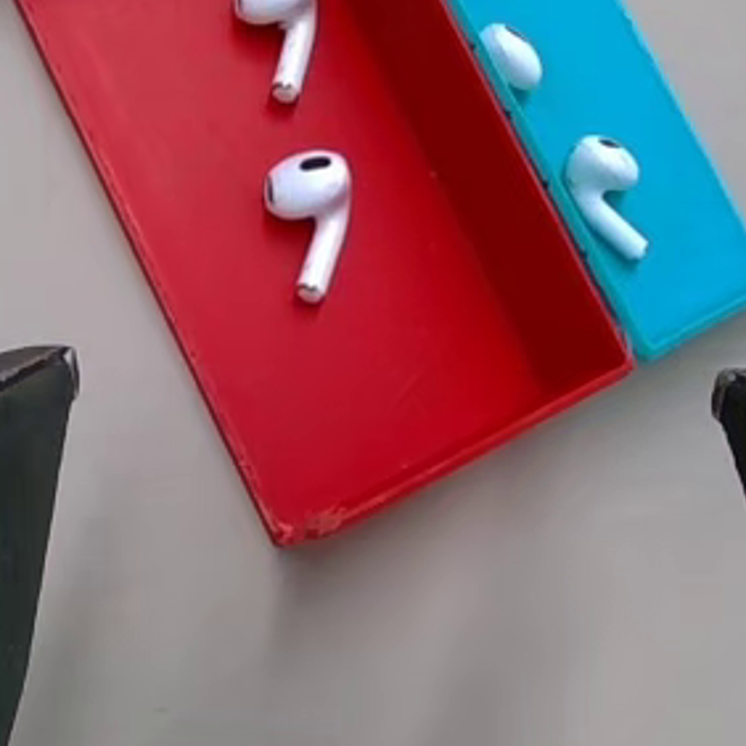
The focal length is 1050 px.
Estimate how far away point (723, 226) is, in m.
0.256
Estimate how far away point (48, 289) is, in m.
0.200
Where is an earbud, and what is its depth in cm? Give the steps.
Pixel: (308, 183)
Opposite edges: (308, 152), (308, 302)
Span in the image = 302 - 152 = 150 px
True span ≈ 3.2 cm
Depth = focal length × true span / span in the image = 1050 × 3.2 / 150 = 22.4 cm
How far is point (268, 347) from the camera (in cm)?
20.9
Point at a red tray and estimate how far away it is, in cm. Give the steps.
Pixel: (461, 326)
Opposite edges: (112, 198), (455, 27)
Span in the image = √((455 - 112)² + (198 - 27)²) = 383 px
True span ≈ 7.9 cm
Depth = focal length × true span / span in the image = 1050 × 7.9 / 383 = 21.7 cm
